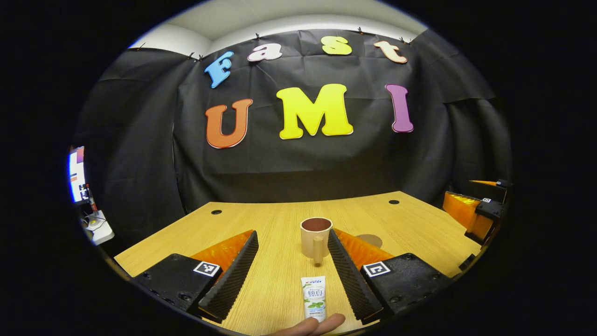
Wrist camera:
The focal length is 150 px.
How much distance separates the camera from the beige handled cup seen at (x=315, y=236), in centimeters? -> The depth is 26.9 cm.
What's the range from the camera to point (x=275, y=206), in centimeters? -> 63.2 cm from the camera.
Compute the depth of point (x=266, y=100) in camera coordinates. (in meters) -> About 0.660 m.
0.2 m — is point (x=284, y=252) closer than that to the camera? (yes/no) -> No.
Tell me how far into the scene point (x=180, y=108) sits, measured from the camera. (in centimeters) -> Around 62.6 cm.
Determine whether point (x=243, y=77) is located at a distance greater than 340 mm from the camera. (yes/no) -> Yes.
